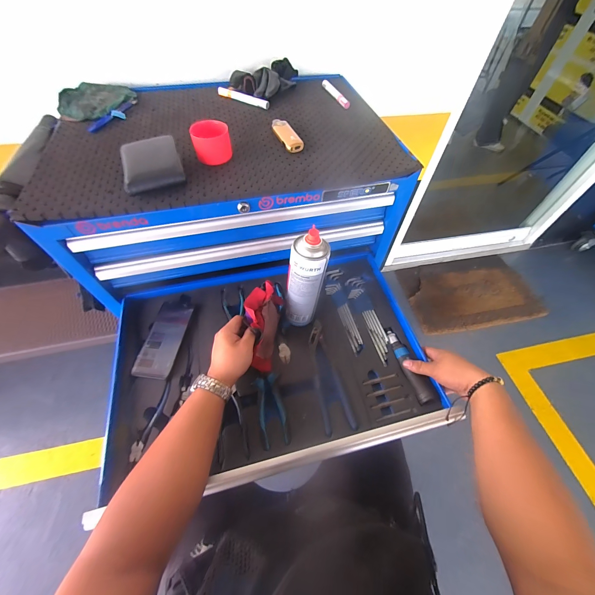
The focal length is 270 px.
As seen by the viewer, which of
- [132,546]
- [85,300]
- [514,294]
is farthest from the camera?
[514,294]

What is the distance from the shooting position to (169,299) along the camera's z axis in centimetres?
61.0

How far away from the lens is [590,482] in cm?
100.7

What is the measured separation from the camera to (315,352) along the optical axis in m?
0.548

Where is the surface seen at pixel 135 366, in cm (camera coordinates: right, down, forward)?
(-31.4, 13.3, 52.0)

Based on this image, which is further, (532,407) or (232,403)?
(532,407)

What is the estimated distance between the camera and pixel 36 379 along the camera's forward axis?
111.3 cm

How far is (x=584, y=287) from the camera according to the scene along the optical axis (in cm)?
164.5

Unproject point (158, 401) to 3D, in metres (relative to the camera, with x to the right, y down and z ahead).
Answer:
(-0.256, 0.191, 0.495)

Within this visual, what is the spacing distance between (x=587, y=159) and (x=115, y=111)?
1969 millimetres

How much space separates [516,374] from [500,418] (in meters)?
1.139

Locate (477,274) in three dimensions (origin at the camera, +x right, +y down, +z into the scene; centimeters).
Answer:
(108.5, -14.0, 161.8)

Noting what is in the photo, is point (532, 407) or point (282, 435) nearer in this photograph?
point (282, 435)

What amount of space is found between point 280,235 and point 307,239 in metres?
0.211

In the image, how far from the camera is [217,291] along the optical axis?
2.056 ft

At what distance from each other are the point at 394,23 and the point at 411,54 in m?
0.137

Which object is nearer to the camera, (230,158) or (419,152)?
(230,158)

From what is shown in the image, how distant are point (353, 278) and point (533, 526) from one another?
1.610ft

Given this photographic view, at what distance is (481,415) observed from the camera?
0.408 meters

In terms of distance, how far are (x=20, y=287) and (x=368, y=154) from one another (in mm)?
1341

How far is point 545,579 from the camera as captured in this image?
0.913 ft

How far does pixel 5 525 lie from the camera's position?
0.972 meters

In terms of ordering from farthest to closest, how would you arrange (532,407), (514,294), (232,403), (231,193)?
(514,294) > (532,407) > (232,403) > (231,193)
